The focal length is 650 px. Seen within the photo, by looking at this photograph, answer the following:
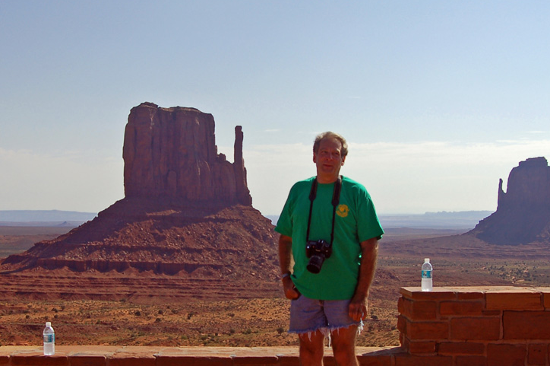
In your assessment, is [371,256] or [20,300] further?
[20,300]

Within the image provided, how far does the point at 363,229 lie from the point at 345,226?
0.42ft

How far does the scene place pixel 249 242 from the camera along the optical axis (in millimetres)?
61594

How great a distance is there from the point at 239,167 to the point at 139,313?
3856cm

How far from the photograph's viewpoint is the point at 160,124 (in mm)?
68932

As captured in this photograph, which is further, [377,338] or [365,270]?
[377,338]

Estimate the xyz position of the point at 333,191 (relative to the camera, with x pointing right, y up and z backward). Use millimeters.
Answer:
(412, -60, -4684)

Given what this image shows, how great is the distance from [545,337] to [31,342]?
2422 cm

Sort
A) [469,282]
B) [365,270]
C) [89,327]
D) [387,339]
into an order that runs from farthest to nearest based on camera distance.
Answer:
[469,282], [89,327], [387,339], [365,270]

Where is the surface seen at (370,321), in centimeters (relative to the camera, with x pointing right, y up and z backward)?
(466, -685, -3285)

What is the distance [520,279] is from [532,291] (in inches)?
2278

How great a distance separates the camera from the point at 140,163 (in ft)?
219

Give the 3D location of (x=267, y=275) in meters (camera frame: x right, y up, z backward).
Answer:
(-0.68, -7.82, -55.01)

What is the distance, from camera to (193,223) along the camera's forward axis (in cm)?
6205

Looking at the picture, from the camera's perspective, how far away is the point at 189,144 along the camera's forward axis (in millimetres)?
68826

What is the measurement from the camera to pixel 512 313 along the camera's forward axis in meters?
5.72

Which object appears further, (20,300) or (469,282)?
(469,282)

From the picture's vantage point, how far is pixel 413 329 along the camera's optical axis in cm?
562

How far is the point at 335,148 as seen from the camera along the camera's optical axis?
15.4 feet

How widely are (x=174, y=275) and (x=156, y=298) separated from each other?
8654 millimetres

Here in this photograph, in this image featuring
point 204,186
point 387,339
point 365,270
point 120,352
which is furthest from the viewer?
point 204,186

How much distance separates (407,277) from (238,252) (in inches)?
632

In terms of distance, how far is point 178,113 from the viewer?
2762 inches
